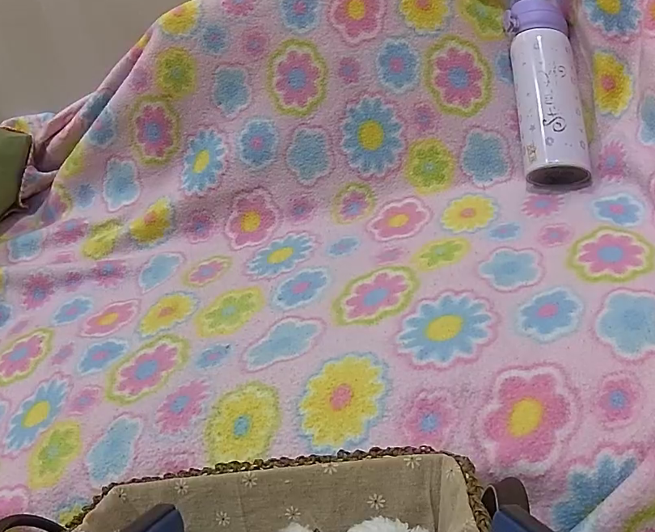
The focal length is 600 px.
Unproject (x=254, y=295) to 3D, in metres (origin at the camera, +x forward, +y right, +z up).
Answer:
(0.520, -0.063, -0.025)

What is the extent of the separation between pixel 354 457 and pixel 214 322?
0.213 metres

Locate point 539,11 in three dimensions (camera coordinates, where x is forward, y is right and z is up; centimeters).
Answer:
(53.1, 20.2, 25.7)

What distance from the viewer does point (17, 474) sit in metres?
0.393

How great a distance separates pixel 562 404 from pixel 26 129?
2.454 feet

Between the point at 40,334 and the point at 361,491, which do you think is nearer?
the point at 361,491

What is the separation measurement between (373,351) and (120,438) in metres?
0.184

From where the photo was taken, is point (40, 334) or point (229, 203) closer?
point (40, 334)

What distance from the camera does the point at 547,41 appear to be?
52.2 centimetres

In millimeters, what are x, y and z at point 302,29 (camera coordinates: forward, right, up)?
(603, -27, 251)

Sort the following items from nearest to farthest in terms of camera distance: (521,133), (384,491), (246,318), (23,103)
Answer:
1. (384,491)
2. (246,318)
3. (521,133)
4. (23,103)

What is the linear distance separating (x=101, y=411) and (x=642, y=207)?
45.9cm

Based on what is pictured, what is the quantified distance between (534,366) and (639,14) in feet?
1.195

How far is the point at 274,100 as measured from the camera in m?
0.623

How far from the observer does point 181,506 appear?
34.0cm

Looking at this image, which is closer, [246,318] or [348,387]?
[348,387]

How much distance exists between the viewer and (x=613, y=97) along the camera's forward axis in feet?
1.673

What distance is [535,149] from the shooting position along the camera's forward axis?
512mm

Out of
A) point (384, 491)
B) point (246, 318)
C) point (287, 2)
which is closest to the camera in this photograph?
point (384, 491)

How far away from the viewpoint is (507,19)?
21.72 inches

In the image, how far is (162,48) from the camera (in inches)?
24.89

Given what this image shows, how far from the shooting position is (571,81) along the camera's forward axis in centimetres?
51.6

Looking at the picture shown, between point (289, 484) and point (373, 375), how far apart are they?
3.29 inches
